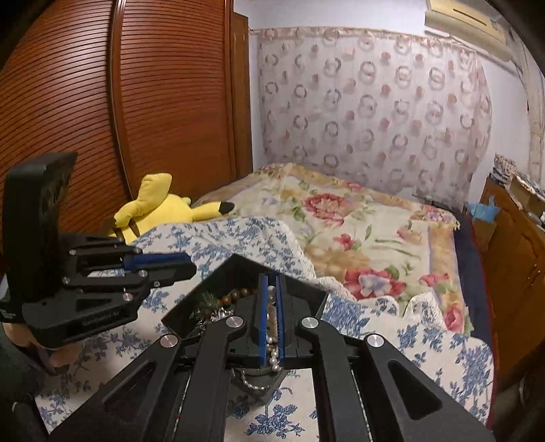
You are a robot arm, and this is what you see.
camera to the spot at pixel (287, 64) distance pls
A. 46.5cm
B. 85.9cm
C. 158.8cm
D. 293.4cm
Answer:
C
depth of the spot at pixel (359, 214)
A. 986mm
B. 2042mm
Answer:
A
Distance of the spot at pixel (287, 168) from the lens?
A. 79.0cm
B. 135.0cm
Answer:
B
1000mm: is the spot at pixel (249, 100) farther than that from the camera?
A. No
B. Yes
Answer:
B
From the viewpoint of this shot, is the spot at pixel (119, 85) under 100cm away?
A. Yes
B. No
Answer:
A
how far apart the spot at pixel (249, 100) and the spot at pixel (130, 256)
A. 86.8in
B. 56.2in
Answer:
A
